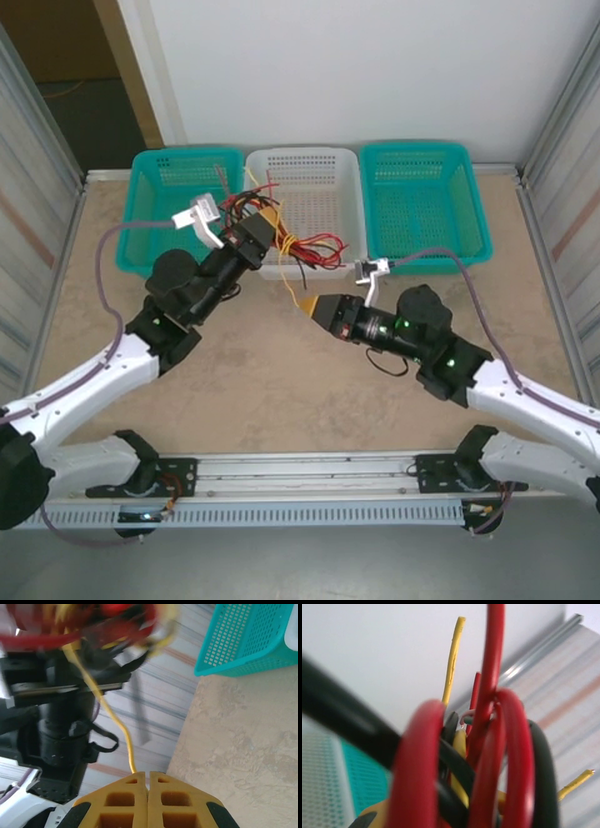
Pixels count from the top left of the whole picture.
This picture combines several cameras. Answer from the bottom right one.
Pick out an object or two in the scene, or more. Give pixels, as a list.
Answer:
- black strand (339, 718)

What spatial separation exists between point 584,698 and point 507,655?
1.118 feet

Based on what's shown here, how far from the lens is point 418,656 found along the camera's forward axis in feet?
2.125

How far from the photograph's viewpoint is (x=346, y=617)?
471mm

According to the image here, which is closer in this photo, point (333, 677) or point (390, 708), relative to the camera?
point (333, 677)

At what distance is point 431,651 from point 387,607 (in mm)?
198

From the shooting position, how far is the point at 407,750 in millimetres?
46

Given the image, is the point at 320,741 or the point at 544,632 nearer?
the point at 320,741

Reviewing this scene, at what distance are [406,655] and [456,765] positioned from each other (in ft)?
2.011

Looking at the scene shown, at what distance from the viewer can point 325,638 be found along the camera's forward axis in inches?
18.97

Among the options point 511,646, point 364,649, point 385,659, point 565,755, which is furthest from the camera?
point 511,646

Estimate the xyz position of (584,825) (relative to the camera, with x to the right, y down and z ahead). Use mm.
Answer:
(396, 322, 578)

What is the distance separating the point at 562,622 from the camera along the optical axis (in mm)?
868

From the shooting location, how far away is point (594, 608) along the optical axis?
836 mm

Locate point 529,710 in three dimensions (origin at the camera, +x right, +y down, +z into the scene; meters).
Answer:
(0.310, -0.021, 0.772)

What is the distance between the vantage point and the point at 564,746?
67.6 cm

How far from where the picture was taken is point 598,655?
0.735 m

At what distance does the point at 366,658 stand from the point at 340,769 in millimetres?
332
